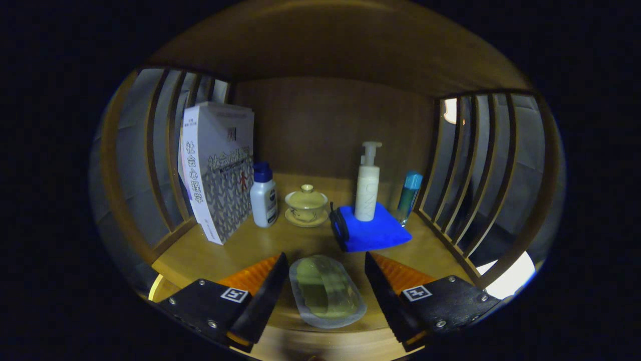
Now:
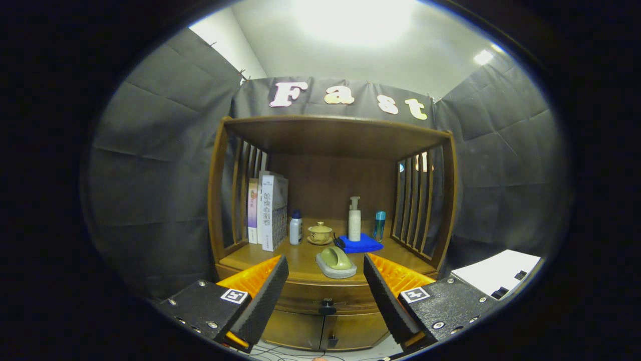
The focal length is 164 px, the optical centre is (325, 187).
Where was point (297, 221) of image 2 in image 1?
[263, 188]
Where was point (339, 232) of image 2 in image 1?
[341, 201]
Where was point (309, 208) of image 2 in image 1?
[292, 159]
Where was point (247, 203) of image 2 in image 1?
[180, 160]
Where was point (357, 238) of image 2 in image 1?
[370, 217]
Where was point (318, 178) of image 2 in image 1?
[309, 109]
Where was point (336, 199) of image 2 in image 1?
[339, 145]
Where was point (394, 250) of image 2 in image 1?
[423, 240]
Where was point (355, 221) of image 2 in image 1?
[369, 187]
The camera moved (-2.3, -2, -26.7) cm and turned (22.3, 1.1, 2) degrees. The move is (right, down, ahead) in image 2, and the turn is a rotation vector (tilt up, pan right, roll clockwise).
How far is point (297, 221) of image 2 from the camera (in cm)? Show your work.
Match in image 1: (263, 188)
Lens distortion: too large to triangulate
Depth by eye: about 51.0 cm
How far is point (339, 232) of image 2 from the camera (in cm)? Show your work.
Match in image 1: (341, 201)
Lens distortion: too large to triangulate
Depth by eye: about 64.0 cm
